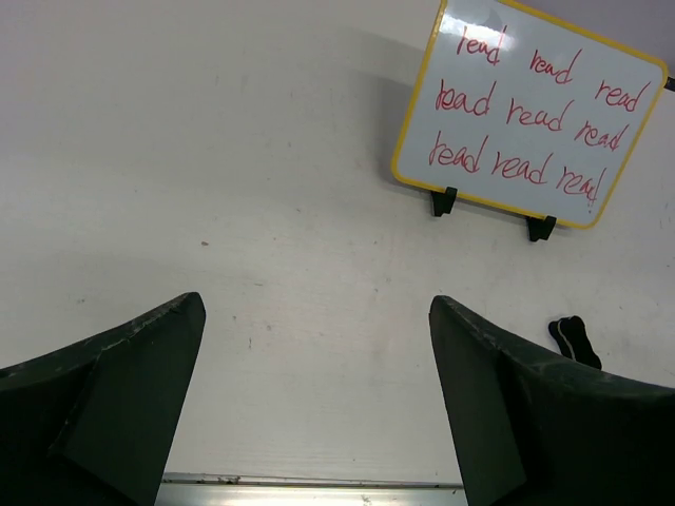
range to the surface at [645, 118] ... 19.6 inches
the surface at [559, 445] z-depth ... 2.5 inches
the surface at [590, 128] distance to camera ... 19.4 inches
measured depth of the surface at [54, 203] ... 15.1 inches
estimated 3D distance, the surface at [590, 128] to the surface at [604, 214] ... 6.6 inches
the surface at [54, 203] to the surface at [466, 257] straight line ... 17.5 inches
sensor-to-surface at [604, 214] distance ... 23.6 inches
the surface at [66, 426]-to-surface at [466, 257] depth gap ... 16.9 inches
